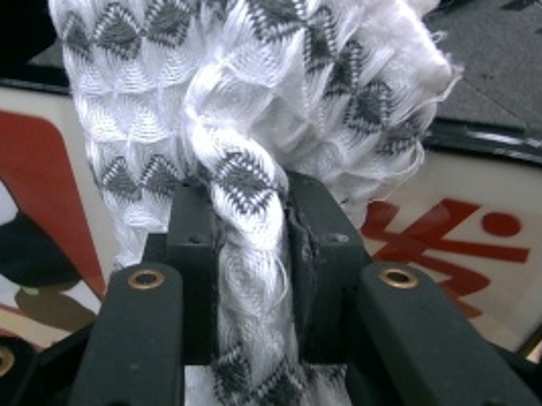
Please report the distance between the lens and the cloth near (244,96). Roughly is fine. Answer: 8 cm
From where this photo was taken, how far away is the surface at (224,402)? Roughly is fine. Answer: 9 cm
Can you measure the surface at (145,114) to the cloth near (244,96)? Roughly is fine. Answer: 2 cm
